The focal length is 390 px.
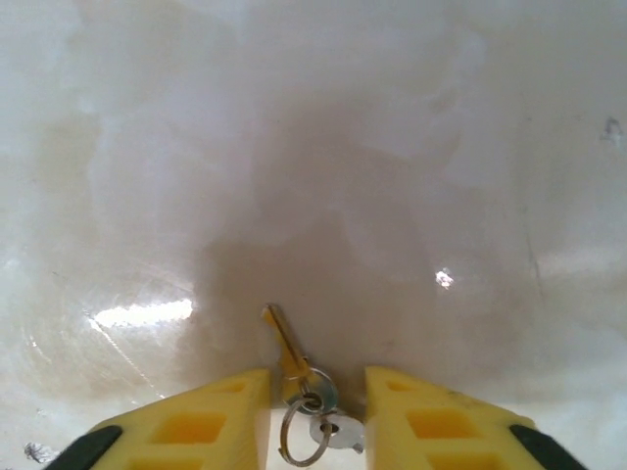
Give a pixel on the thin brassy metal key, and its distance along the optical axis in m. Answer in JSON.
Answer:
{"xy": [284, 349], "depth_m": 0.085}

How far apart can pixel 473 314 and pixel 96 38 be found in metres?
0.090

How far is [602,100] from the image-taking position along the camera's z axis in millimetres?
69

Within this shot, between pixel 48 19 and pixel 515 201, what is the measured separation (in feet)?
0.296

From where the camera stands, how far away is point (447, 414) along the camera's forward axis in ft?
0.233

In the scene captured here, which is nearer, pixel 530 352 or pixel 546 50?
pixel 546 50

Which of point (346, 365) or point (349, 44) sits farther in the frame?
point (346, 365)

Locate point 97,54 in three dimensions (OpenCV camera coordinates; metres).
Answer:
(-0.038, -0.032, 0.066)

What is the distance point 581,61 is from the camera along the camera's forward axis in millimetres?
67

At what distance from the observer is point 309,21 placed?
6.5 centimetres

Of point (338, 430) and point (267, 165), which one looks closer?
point (267, 165)

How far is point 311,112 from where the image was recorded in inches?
2.74

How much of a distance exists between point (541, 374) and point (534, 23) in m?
0.074

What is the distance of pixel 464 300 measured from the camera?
0.082 metres

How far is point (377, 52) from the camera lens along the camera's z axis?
66mm

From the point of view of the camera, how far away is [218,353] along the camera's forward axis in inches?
3.42

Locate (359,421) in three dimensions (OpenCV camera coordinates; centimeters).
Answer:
(1.1, 4.4, 9.3)

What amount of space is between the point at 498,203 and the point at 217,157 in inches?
2.17
